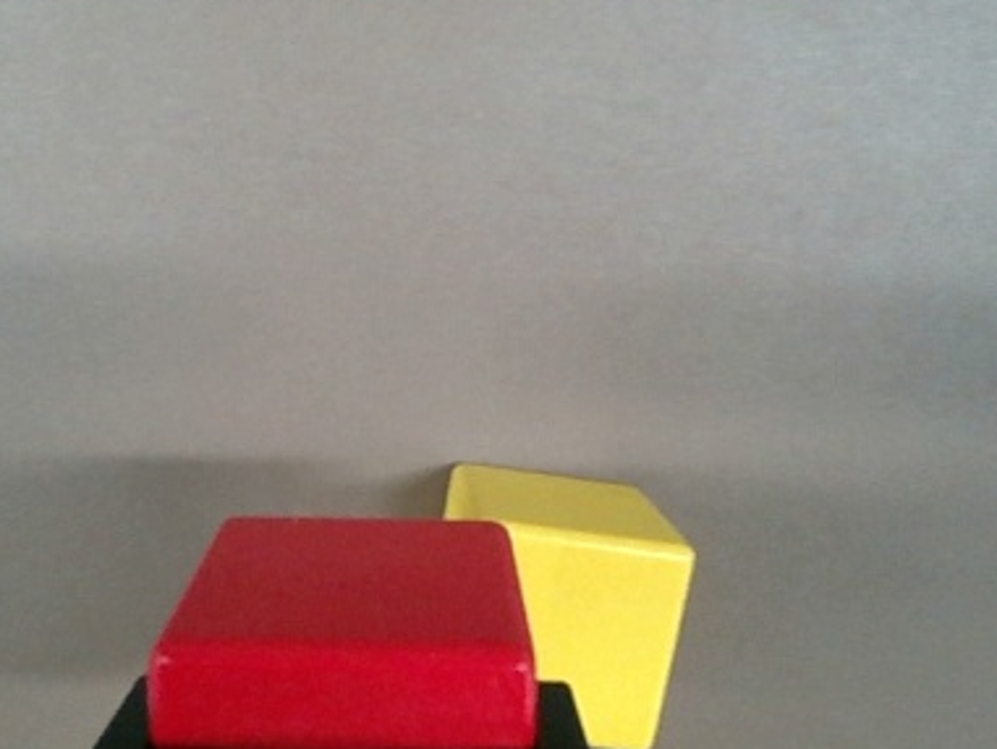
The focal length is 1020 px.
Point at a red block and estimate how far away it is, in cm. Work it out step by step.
Location: (341, 687)
Edge pixels: (154, 741), (531, 747)
Size in the image = sqrt((531 - 154)^2 + (747 - 741)^2) = 377 px
True size ≈ 5.1 cm
Depth = focal length * true size / size in the image = 1020 * 5.1 / 377 = 13.8 cm
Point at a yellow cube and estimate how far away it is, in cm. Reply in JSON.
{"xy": [603, 561], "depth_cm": 22.1}
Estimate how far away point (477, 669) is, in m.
0.14
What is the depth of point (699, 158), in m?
0.26
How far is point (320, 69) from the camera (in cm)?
24.9
